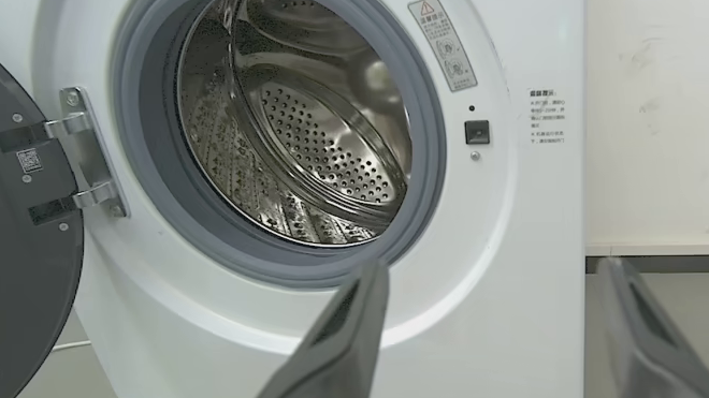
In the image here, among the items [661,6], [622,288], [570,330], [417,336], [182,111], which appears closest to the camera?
[622,288]

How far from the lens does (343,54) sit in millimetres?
891

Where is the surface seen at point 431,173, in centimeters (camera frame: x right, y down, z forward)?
(7.2, -2.5, 51.0)

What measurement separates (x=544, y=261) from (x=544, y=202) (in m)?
0.062

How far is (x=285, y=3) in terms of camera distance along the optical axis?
85.9 cm

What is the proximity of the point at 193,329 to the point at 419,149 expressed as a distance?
0.357 meters

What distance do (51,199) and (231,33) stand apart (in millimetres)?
431

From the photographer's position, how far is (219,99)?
0.931m

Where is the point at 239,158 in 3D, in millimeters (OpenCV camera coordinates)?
(-180, -64, 932)

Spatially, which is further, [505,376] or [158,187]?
[158,187]

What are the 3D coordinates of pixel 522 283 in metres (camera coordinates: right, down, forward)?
(0.162, 0.083, 0.500)

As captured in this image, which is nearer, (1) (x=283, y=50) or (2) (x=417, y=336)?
(2) (x=417, y=336)

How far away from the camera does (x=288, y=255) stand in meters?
0.643

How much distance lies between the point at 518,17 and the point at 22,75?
19.18 inches

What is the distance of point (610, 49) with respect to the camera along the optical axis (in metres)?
0.937

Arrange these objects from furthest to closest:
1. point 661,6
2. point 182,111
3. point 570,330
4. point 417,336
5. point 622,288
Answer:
point 661,6, point 182,111, point 417,336, point 570,330, point 622,288

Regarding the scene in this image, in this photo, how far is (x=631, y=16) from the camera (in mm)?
903

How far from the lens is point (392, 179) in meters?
0.933

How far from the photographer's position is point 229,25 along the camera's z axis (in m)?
0.898

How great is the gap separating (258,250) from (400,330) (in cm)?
18.7

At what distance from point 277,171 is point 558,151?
0.631 m

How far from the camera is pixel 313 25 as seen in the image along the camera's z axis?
0.877m

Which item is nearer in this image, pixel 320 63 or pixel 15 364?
pixel 15 364
